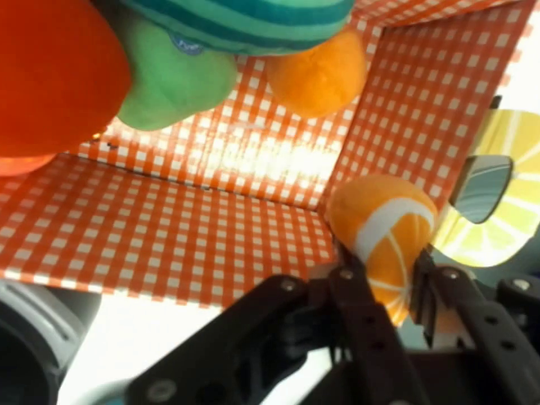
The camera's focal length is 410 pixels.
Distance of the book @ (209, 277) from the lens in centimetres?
The camera can't see the book from here.
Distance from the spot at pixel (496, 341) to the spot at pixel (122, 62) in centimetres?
~15.7 centimeters
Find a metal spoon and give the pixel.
I don't see the metal spoon anywhere in the frame.
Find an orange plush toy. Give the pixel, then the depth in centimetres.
(393, 245), 13.9 centimeters
